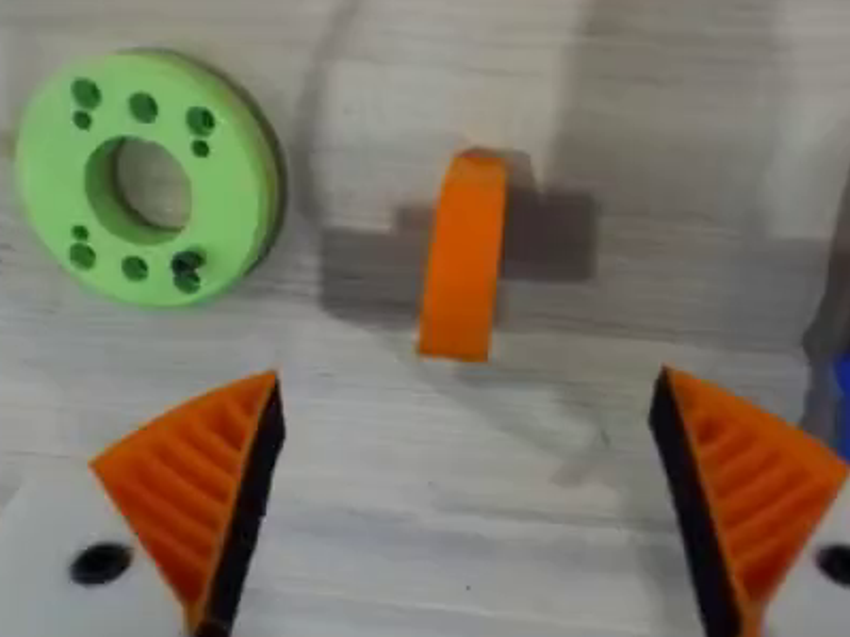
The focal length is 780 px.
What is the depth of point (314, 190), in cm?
28.4
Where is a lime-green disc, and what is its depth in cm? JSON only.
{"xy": [139, 94], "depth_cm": 25.7}
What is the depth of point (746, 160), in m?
0.270
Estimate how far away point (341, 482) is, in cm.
33.6
